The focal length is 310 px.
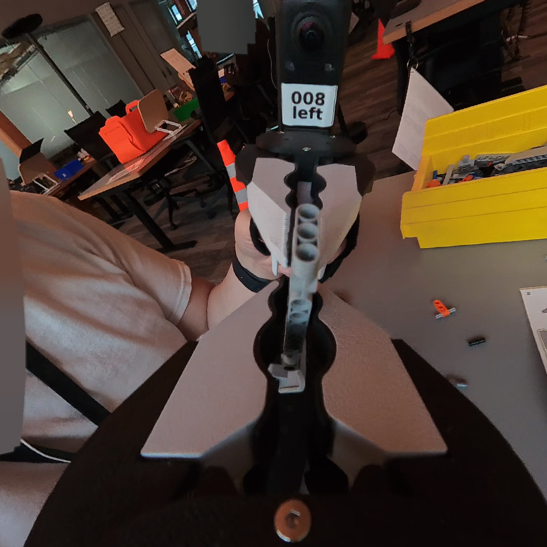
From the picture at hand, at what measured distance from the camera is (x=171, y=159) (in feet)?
9.036

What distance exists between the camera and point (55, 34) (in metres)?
5.245

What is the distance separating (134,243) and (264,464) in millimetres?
306

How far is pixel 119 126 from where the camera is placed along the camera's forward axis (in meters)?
2.619

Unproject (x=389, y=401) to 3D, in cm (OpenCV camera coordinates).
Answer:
(2.8, 3.1, 7.0)

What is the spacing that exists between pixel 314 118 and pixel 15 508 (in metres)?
0.363

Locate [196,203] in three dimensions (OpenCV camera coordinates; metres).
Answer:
(-0.807, -0.716, 3.494)

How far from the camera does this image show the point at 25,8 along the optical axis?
16.495 ft

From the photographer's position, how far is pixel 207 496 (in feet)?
0.175

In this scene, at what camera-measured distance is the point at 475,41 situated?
4.645ft

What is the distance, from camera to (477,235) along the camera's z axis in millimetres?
390

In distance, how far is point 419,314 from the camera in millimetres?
362

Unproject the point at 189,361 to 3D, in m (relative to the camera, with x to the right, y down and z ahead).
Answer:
(-0.023, 0.025, 0.087)

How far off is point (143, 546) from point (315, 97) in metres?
0.253

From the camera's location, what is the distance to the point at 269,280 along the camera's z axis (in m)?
0.310

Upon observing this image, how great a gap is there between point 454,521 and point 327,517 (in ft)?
0.067

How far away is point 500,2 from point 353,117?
88.79 inches
